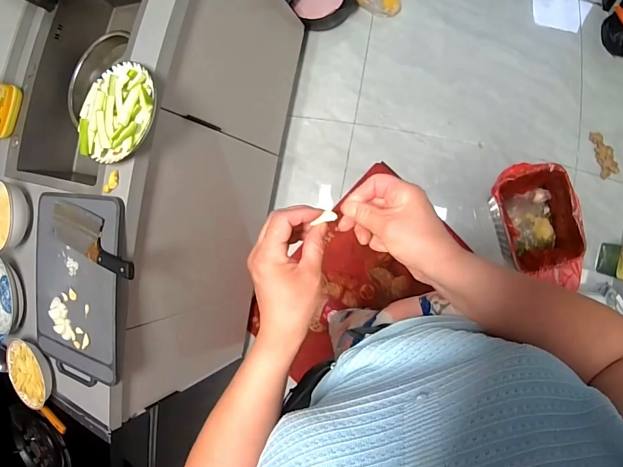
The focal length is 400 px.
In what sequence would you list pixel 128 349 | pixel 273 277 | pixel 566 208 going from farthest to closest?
pixel 566 208 → pixel 128 349 → pixel 273 277

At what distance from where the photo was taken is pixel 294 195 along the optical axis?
1473mm

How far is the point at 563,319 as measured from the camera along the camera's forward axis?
0.978 feet

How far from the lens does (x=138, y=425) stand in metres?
0.914

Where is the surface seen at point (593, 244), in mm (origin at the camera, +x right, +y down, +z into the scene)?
(953, 29, 1113)

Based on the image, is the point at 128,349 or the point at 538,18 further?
the point at 538,18

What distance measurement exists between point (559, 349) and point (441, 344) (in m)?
0.111

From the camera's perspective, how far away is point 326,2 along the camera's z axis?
131.9cm

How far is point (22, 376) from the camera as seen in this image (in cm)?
74.6

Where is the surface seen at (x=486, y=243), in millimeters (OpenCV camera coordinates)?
(606, 33, 1303)

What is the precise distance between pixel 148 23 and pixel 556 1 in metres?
1.434

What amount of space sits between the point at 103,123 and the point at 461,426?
71.2cm

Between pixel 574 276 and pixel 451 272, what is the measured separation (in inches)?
31.45

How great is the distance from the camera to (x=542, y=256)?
3.073ft

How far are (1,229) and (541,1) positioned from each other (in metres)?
1.902

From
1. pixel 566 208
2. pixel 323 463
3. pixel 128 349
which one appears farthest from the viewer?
pixel 566 208

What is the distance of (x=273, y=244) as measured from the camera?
0.360m

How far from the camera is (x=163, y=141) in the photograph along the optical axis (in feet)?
2.573

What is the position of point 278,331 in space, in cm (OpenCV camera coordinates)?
(-3.0, 9.0, 36.3)

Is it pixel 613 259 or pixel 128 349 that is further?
pixel 613 259

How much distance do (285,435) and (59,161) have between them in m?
1.062

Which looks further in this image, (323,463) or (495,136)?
(495,136)

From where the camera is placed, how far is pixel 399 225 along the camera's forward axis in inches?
13.96
